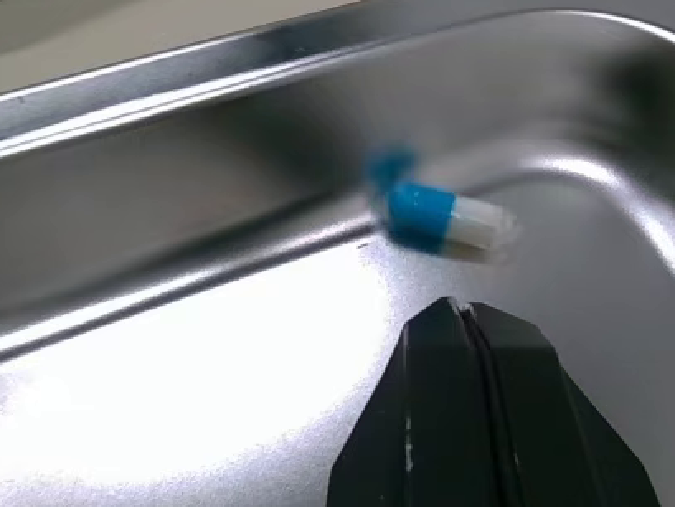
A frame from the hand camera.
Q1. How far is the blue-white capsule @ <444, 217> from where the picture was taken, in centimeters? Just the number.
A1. 10.8

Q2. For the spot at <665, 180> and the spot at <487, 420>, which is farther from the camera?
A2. spot at <665, 180>

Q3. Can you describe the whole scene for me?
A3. A shiny metal tray with rounded corners fills most of the view, with bright light reflecting off its bottom. A small blue and white capsule-shaped object is near the tray's inner wall. The dark tips of a gripper reach in from the bottom edge.

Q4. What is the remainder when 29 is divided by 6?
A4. The remainder is 5

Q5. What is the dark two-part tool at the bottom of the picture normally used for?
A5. Gripping and picking up objects

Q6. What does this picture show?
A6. It shows a closed black gripper over a metal tray that holds a small blue and white capsule-shaped item.

